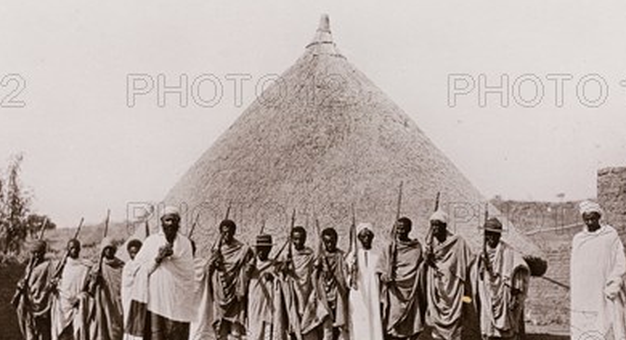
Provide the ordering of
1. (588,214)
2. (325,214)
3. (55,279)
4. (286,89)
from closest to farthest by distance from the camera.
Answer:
(588,214), (55,279), (325,214), (286,89)

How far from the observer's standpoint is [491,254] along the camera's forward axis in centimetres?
1029

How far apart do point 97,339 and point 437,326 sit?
399 cm

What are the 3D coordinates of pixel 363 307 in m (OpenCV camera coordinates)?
(0.56, 1.53, 10.50)

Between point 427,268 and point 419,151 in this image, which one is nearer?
point 427,268

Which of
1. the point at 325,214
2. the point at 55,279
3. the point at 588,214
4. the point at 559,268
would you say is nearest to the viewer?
the point at 588,214

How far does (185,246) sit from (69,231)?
1357 inches

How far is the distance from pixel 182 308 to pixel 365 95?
292 inches

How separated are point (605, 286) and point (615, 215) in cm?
99

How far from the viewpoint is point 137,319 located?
9.15 metres

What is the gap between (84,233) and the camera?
41419 millimetres

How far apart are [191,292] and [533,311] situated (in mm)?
15913

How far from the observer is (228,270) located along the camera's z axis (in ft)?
35.3

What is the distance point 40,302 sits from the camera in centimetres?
1100

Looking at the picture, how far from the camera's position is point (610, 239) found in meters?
9.30

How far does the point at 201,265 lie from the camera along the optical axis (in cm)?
1154

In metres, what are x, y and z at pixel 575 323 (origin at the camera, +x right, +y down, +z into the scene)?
(2.58, 1.51, 9.35)

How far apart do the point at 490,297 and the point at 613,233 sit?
58.6 inches

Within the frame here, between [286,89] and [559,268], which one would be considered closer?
[286,89]

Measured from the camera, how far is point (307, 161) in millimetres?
14620

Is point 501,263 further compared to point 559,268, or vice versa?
point 559,268

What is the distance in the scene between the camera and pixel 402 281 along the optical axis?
408 inches

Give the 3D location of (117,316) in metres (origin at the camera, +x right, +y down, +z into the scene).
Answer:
(-2.34, 1.76, 11.22)
